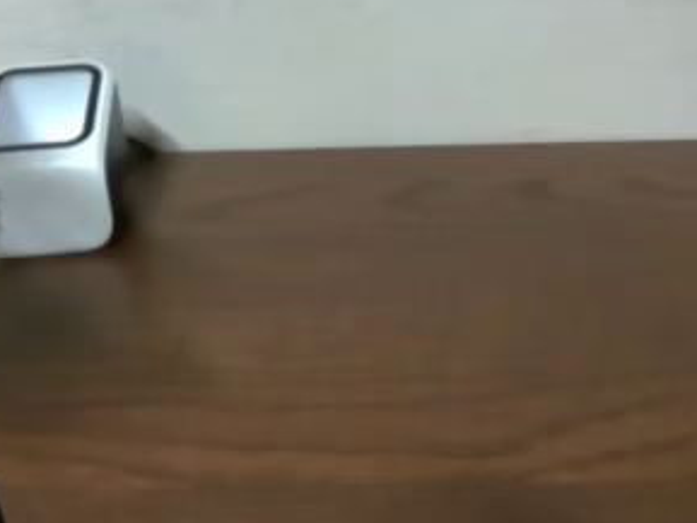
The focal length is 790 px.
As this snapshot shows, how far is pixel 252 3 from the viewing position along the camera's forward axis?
1.778 feet

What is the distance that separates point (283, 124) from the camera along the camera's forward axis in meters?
0.586

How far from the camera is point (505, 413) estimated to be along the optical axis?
338mm

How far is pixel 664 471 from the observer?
0.303 metres

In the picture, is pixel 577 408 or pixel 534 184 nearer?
pixel 577 408

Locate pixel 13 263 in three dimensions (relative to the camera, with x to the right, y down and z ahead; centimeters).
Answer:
(-20.0, 0.1, 47.8)

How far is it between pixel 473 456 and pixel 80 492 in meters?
0.158

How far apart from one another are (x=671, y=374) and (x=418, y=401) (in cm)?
11.7

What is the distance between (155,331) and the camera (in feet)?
1.337

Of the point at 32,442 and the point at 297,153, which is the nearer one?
the point at 32,442

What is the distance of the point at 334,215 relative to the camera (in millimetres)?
505

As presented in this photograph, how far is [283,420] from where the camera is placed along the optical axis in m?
0.345

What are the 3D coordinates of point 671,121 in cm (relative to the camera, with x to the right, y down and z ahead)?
(23.8, -10.3, 56.5)

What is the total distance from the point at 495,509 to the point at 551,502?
2.1 cm

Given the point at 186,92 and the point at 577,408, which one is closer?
the point at 577,408

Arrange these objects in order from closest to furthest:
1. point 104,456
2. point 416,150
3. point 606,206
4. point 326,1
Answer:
point 104,456
point 606,206
point 326,1
point 416,150

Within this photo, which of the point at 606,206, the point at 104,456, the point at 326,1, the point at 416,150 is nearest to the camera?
the point at 104,456

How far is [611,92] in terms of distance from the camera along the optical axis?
557mm

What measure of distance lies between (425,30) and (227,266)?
0.222 m

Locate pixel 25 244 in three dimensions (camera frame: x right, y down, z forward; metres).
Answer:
(-0.191, -0.010, 0.472)

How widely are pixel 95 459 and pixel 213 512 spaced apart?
6.3 centimetres

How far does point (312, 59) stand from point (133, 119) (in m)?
0.143

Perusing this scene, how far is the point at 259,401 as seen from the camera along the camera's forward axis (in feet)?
1.167
